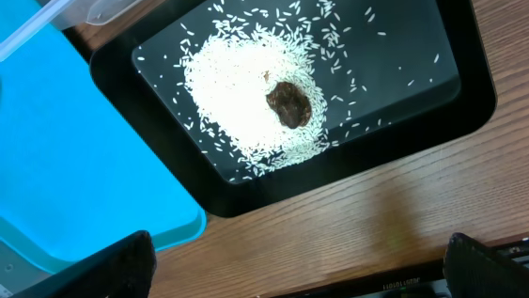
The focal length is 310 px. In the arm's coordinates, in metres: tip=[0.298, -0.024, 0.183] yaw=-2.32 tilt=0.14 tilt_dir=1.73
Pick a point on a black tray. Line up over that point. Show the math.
Black tray: pixel (442, 54)
Where the gripper would land: (318, 65)
Error right in the picture ≈ 0.097 m
Error up in the picture ≈ 0.013 m
Picture right, in the arm's axes = (cos(yaw), sin(yaw)) = (cos(-2.32), sin(-2.32)) = (-0.681, -0.732)
Picture up, in the arm's axes = (-sin(yaw), cos(yaw)) = (0.732, -0.681)
Move = error right * picture right + error up * picture up = 0.097 * (-0.681, -0.732) + 0.013 * (0.732, -0.681) = (-0.057, -0.080) m
New position = tip + move = (0.298, -0.024) + (-0.057, -0.080) = (0.241, -0.104) m
Distance to move = sqrt((-0.057)^2 + (-0.080)^2) = 0.098 m
Lined up before moving (within 0.02 m)? 0.098 >= 0.02, so no
